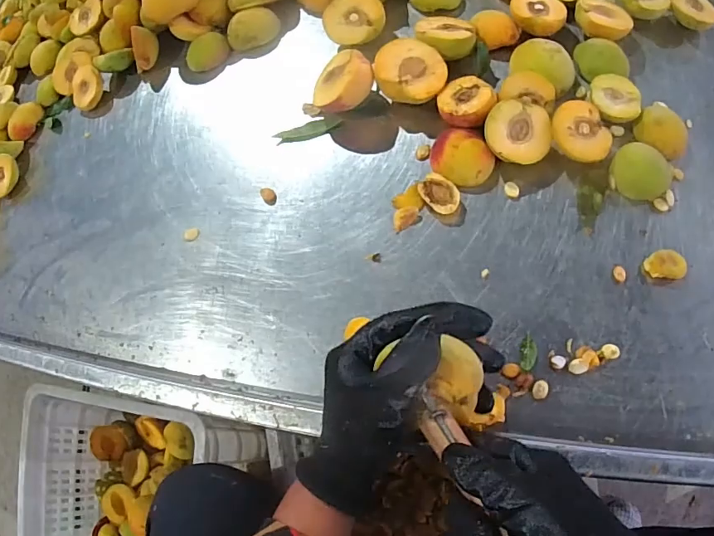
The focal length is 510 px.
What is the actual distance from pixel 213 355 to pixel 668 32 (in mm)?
632

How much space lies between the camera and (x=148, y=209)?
0.540 metres

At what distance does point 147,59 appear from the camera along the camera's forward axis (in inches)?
23.68

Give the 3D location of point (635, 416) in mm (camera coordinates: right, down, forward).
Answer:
(232, 119, 366)

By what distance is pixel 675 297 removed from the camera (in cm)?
39.0

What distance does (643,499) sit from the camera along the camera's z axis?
0.649 metres

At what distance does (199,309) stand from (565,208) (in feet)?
1.177

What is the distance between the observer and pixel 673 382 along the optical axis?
1.205 ft

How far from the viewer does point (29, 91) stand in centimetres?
72.0

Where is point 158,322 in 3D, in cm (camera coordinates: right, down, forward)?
(-20.2, 5.1, 48.8)

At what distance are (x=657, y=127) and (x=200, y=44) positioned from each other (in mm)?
540

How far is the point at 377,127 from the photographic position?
510mm

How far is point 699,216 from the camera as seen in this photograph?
1.337ft

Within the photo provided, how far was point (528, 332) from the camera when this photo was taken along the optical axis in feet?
1.342

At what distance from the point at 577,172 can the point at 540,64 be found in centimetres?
11.5

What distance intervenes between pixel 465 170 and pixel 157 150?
0.359m

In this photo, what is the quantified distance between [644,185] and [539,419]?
237 mm

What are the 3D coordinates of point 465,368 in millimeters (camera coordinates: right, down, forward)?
(63, 58, 289)
